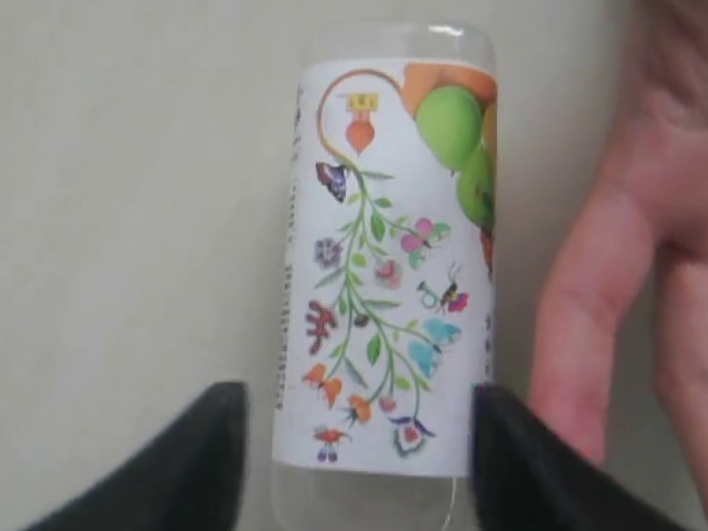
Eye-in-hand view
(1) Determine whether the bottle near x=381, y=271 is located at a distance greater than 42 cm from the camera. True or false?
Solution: False
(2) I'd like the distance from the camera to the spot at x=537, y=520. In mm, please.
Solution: Approx. 87 mm
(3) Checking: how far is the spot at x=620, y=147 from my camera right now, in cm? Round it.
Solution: Approx. 17 cm
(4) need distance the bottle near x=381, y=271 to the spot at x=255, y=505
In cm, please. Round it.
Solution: Approx. 11 cm
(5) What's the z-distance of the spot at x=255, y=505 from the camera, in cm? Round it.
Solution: Approx. 24 cm
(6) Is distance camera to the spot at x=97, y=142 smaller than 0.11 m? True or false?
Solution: False
